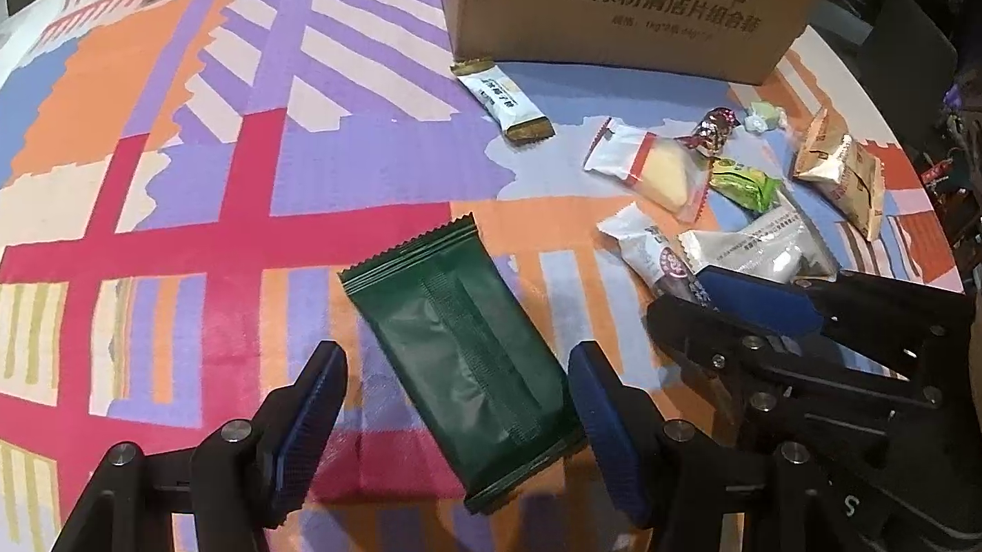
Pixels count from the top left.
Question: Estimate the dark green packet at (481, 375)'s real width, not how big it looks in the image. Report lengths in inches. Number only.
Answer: 1.9

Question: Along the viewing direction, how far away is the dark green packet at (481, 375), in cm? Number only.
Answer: 13.1

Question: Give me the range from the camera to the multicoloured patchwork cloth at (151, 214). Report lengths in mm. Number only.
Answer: 163

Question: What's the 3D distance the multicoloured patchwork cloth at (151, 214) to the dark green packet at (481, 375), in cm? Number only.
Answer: 16.5

